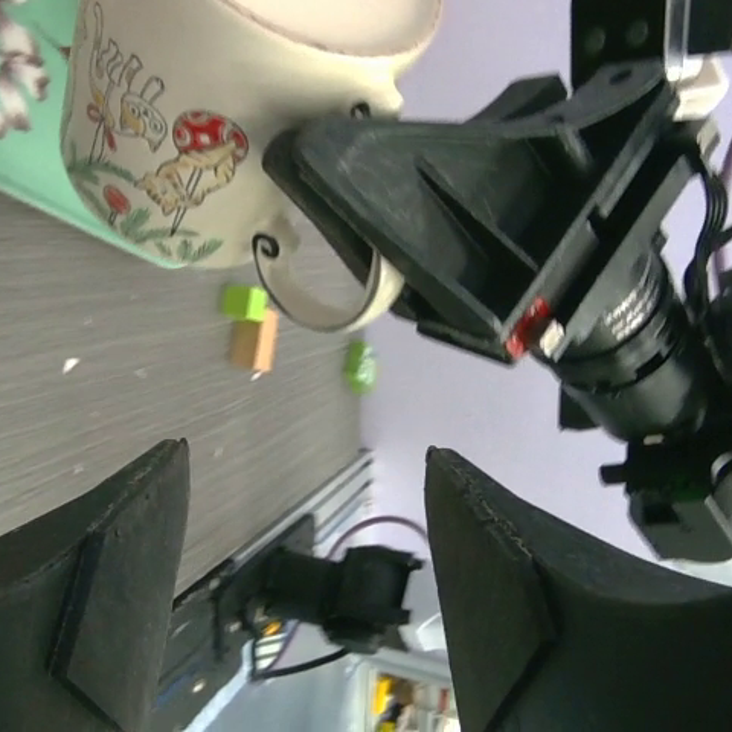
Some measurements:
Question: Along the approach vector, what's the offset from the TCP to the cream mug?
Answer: Roughly 0.087m ahead of the tips.

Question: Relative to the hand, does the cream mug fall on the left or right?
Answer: For the cream mug, it's left.

